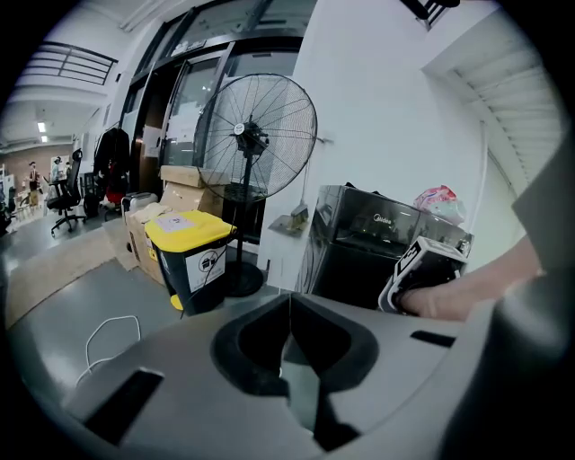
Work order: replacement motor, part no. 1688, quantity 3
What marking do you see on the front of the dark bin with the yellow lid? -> A white label with dark printing
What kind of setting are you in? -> An indoor workshop or office space
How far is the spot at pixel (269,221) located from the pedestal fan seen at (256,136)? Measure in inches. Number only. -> 24.0
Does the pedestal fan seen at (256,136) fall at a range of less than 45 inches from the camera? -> yes
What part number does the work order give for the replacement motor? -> Part no. 1688
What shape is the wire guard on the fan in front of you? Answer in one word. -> Round
